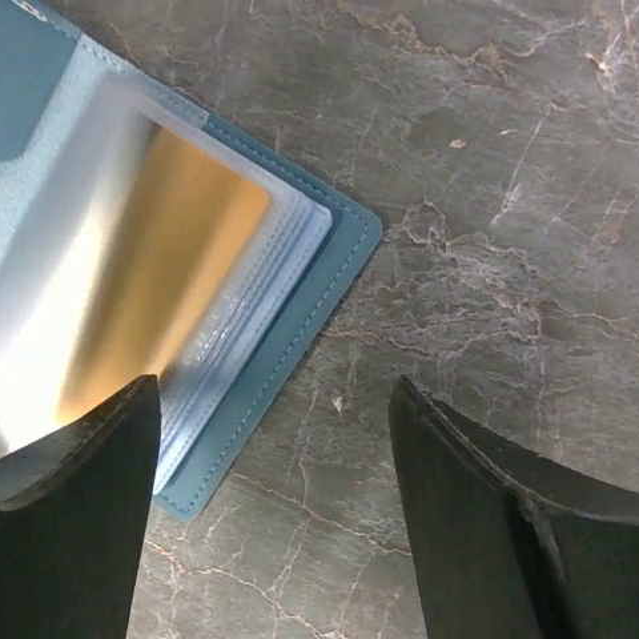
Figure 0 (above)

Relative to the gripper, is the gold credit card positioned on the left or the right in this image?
Left
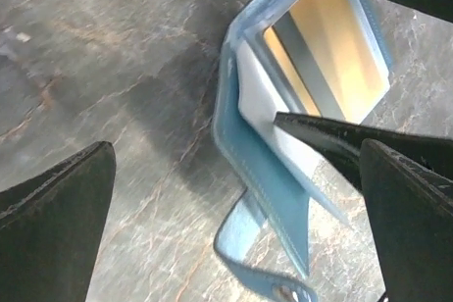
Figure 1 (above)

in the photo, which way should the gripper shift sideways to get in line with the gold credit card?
Right
